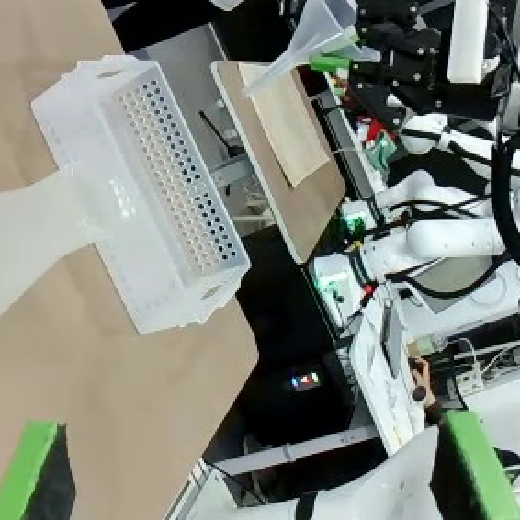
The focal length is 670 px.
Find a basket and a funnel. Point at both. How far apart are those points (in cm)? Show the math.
Basket: pixel (94, 127), depth: about 63.5 cm
Funnel: pixel (329, 11), depth: about 60.0 cm
Difference across the image: about 25.2 cm
Depth difference = 63.5 - 60.0 = 3.5 cm
Distance = sqrt(difference across the image^2 + depth difference^2) = sqrt(25.2^2 + 3.5^2) = 25.4 cm
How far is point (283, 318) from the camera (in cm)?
204.8
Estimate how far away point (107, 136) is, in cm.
64.0
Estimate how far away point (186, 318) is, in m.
0.660
